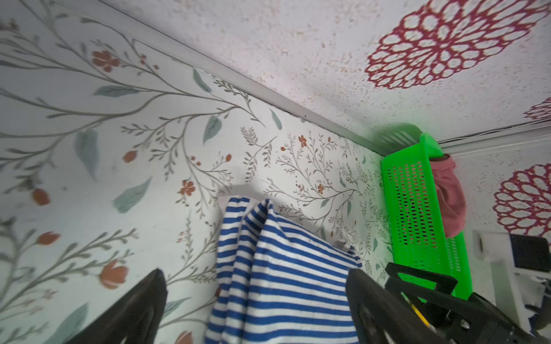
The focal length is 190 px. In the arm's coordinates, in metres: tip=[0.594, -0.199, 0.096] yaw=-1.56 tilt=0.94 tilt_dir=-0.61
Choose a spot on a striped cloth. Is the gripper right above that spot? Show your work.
Striped cloth: pixel (277, 268)
Going straight down, the gripper lands at: (199, 257)
Offset right in the picture ~ 0.067 m
Offset up in the picture ~ -0.013 m
Picture right, in the arm's axes = (cos(yaw), sin(yaw)) = (cos(-1.56), sin(-1.56)) = (0.011, -1.000)
Picture up, in the arm's axes = (-sin(yaw), cos(yaw)) = (1.000, 0.011)
Move = offset right * picture right + offset up * picture up = 0.067 * (0.011, -1.000) + (-0.013) * (1.000, 0.011) = (-0.012, -0.067) m
New position = tip + move = (0.594, -0.199) + (-0.012, -0.067) = (0.582, -0.266) m
Distance to move = sqrt((-0.012)**2 + (-0.067)**2) = 0.068 m
Lined up (within 0.02 m)? 0.068 >= 0.02, so no
